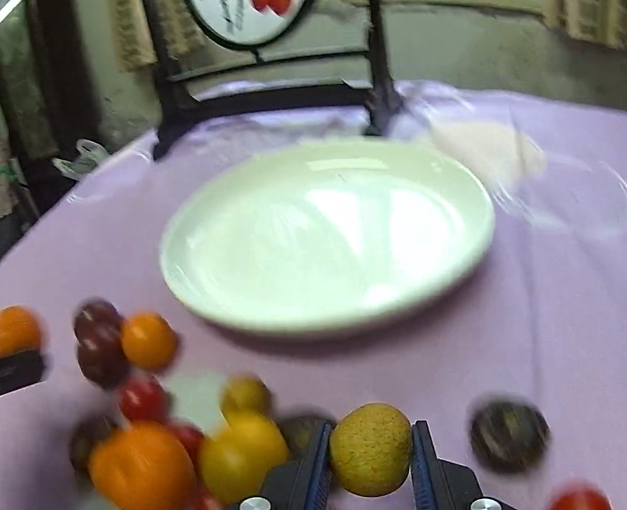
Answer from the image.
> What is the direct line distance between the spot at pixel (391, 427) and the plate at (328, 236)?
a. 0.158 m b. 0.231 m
b.
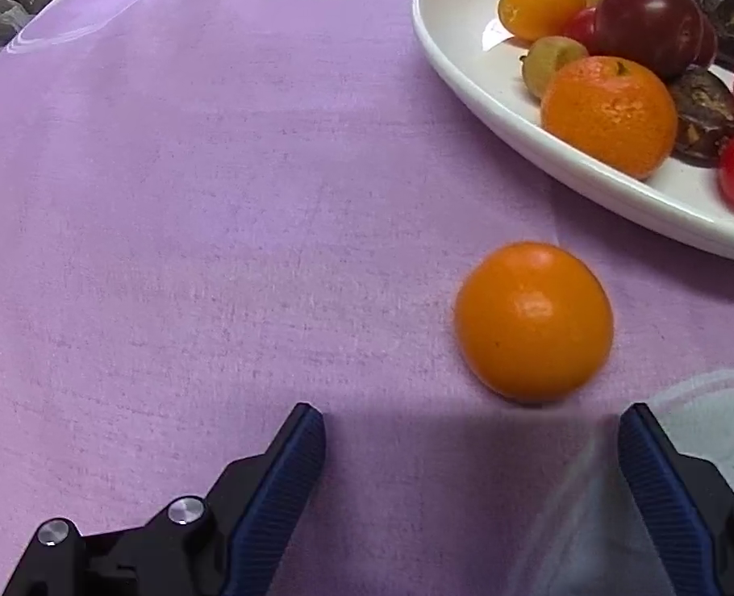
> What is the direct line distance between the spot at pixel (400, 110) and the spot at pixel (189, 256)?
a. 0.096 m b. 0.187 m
a.
